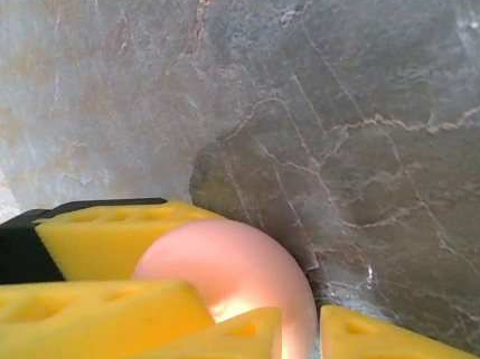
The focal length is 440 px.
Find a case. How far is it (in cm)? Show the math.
Position in the image: (233, 270)
Endpoints: (170, 232), (313, 345)
Span in the image = sqrt((313 - 170)**2 + (345 - 232)**2) = 182 px
Actual span ~ 4.5 cm
Depth = focal length * actual span / span in the image = 440 * 4.5 / 182 = 10.9 cm
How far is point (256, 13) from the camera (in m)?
0.089
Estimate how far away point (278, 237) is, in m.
0.115
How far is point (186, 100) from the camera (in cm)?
12.3
